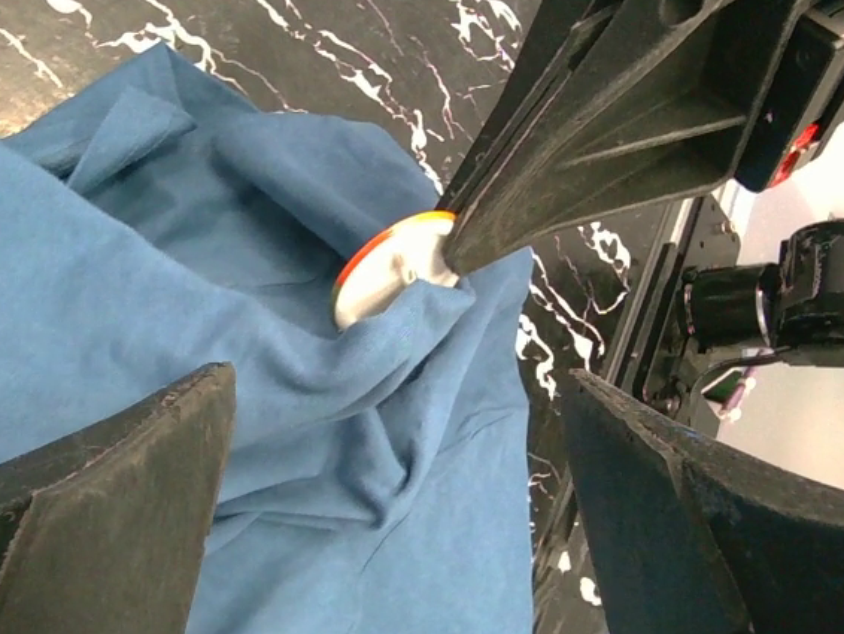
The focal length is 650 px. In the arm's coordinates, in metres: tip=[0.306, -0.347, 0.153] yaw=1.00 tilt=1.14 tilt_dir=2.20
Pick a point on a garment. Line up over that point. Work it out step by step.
Garment: pixel (32, 270)
Spot straight below the gripper: (355, 383)
Gap right in the image ≈ -0.064 m
Gap up in the image ≈ 0.030 m
Image right, in the arm's axes = (cos(yaw), sin(yaw)) = (cos(1.00), sin(1.00)) = (0.540, 0.841)
Image up, in the arm's axes = (-sin(yaw), cos(yaw)) = (-0.841, 0.540)
Move = gap right × image right + gap up × image up = -0.064 × (0.540, 0.841) + 0.030 × (-0.841, 0.540) = (-0.060, -0.038) m
Target = tip + move = (0.306, -0.347) + (-0.060, -0.038) = (0.246, -0.385) m
Length of the move = √((-0.060)² + (-0.038)²) = 0.071 m
Lined up before the move (within 0.02 m)? 0.071 ≥ 0.02, so no
